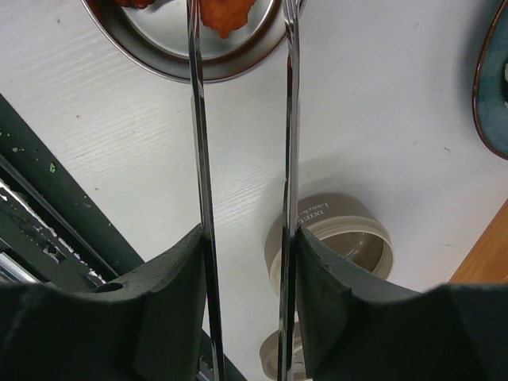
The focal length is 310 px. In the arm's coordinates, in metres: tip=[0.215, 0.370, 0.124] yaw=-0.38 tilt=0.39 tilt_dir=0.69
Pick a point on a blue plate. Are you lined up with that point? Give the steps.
Blue plate: pixel (490, 85)
Where the gripper would land: (223, 139)
Error right in the picture: about 0.207 m
Error up in the picture: about 0.039 m
Picture right, in the arm's axes = (cos(yaw), sin(yaw)) = (cos(-0.38), sin(-0.38)) = (0.929, -0.371)
Picture up, in the arm's axes = (-sin(yaw), cos(yaw)) = (0.371, 0.929)
Move = error right * picture right + error up * picture up = 0.207 * (0.929, -0.371) + 0.039 * (0.371, 0.929) = (0.207, -0.041) m
Target = tip + move = (0.215, 0.370) + (0.207, -0.041) = (0.422, 0.329) m
Distance to move = sqrt(0.207^2 + (-0.041)^2) = 0.211 m
Lined up (within 0.02 m)? 0.211 >= 0.02, so no
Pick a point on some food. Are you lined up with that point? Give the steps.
Food: pixel (225, 16)
Where the gripper would land: (223, 139)
Error right in the picture: about 0.002 m
Error up in the picture: about 0.086 m
Picture right, in the arm's axes = (cos(yaw), sin(yaw)) = (cos(-0.38), sin(-0.38)) = (0.929, -0.371)
Picture up, in the arm's axes = (-sin(yaw), cos(yaw)) = (0.371, 0.929)
Move = error right * picture right + error up * picture up = 0.002 * (0.929, -0.371) + 0.086 * (0.371, 0.929) = (0.034, 0.079) m
Target = tip + move = (0.215, 0.370) + (0.034, 0.079) = (0.249, 0.449) m
Distance to move = sqrt(0.034^2 + 0.079^2) = 0.086 m
Lined up (within 0.02 m)? 0.086 >= 0.02, so no
